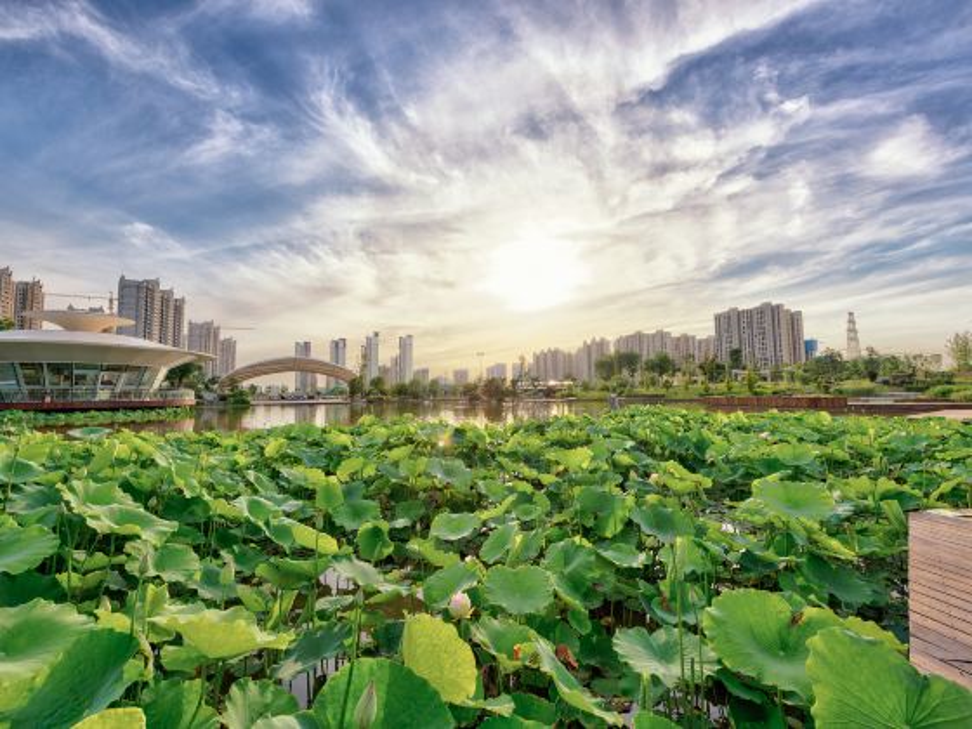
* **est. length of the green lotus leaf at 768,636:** 0.5 m.
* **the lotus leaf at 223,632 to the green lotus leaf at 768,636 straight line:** 1.6 m.
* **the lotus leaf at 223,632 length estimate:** 0.4 m.
